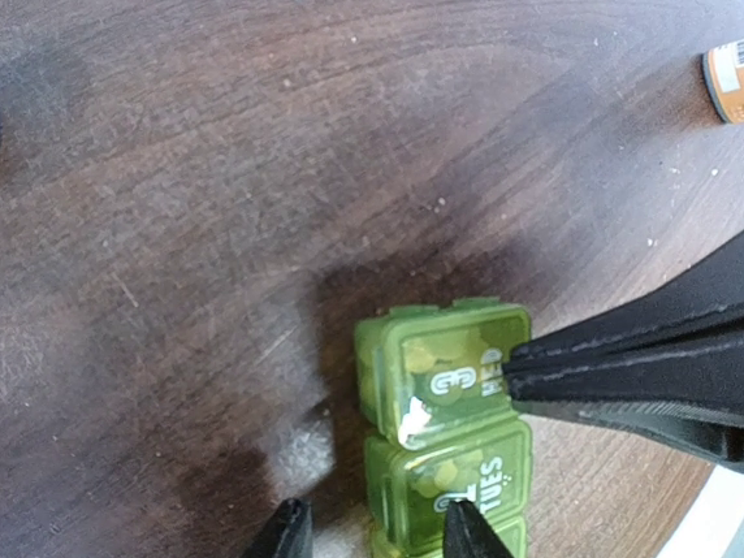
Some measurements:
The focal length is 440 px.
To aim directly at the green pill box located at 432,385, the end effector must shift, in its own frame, up.
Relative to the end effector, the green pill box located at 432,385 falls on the right.
